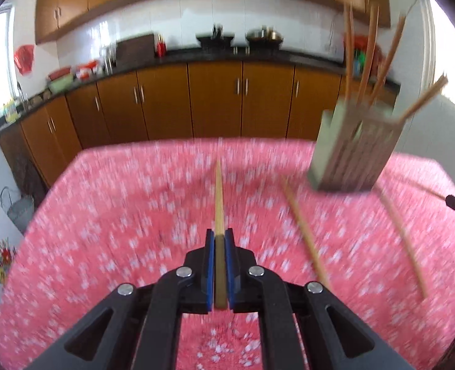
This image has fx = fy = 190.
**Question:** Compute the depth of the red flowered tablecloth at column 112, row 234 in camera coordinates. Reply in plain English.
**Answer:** The depth of the red flowered tablecloth at column 112, row 234 is 20.4 centimeters.

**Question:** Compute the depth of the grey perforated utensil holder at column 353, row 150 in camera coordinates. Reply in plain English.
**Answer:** The depth of the grey perforated utensil holder at column 353, row 150 is 21.8 centimeters.

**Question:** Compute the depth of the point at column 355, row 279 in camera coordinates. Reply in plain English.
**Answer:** The depth of the point at column 355, row 279 is 16.2 centimeters.

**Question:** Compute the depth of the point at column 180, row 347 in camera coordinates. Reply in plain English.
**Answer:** The depth of the point at column 180, row 347 is 11.6 centimeters.

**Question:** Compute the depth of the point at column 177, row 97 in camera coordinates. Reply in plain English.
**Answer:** The depth of the point at column 177, row 97 is 126.3 centimeters.

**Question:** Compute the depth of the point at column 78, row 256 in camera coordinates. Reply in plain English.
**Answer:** The depth of the point at column 78, row 256 is 17.1 centimeters.

